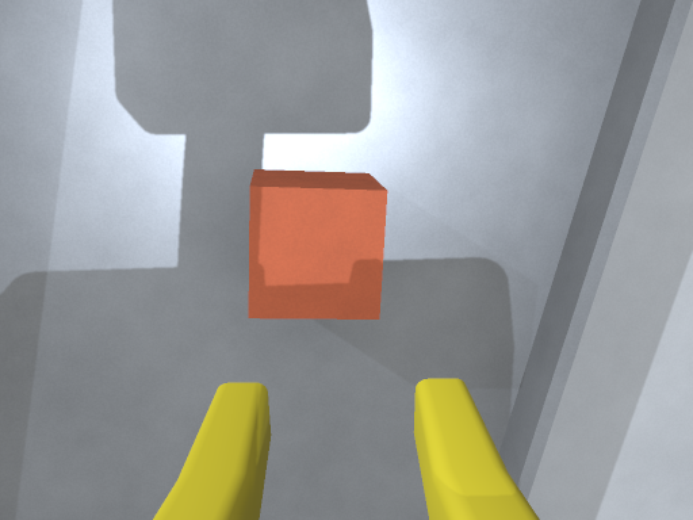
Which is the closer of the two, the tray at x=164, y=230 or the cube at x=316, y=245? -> Pretty sure it's the cube.
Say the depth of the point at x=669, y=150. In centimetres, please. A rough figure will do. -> I'd say 25 centimetres.
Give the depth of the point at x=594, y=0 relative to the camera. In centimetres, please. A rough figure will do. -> Roughly 23 centimetres.
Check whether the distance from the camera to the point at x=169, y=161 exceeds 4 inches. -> Yes
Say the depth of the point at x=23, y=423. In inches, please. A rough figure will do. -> The depth is 10 inches.
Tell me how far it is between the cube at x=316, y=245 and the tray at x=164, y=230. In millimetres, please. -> Just about 66 millimetres.
